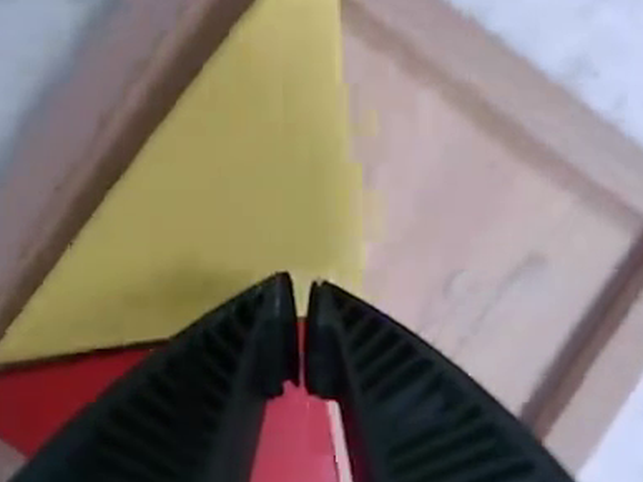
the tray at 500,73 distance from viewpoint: 0.143 m
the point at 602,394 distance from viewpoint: 0.153 m
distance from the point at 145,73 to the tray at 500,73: 0.068 m
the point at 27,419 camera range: 0.144 m
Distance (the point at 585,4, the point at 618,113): 0.022 m
